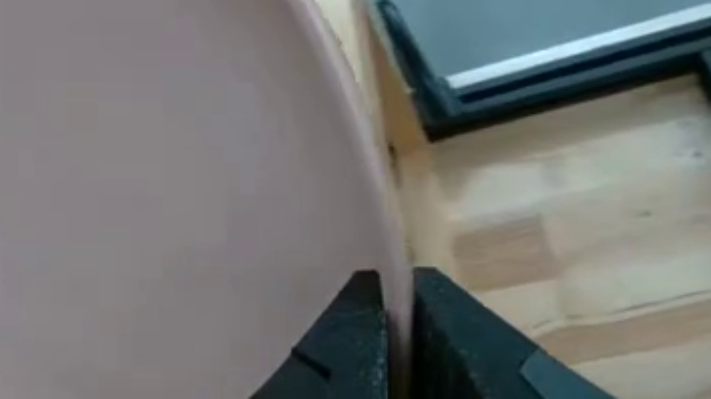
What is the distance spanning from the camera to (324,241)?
119 millimetres

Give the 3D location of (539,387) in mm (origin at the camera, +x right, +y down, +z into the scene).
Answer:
(19, 19, 67)

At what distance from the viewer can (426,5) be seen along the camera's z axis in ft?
4.759

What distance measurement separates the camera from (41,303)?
0.164 meters

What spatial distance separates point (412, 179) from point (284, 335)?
0.256 metres

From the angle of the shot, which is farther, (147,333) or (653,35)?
(653,35)

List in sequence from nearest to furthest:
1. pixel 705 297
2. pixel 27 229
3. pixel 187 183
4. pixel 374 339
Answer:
pixel 374 339 < pixel 187 183 < pixel 27 229 < pixel 705 297

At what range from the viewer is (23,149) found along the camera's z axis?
0.520 feet

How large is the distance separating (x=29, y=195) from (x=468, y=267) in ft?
0.788

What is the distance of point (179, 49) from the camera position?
0.425 ft

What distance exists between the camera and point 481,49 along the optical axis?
4.434 ft

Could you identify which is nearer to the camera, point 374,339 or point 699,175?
point 374,339

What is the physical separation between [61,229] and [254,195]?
6.1cm

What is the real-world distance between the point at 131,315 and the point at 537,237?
0.801 ft

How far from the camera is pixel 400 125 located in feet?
1.177

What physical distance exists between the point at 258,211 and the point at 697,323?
25.7 cm

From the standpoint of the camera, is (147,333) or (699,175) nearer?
(147,333)

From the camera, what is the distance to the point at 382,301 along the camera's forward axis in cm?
9.3

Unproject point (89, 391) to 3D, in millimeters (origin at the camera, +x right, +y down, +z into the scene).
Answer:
(-65, 47, 158)

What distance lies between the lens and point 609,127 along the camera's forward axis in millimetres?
358

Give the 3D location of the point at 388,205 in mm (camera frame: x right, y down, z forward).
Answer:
(5, 1, 94)

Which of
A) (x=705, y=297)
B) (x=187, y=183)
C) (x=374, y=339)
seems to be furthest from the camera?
(x=705, y=297)

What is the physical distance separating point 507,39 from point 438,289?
4.335ft
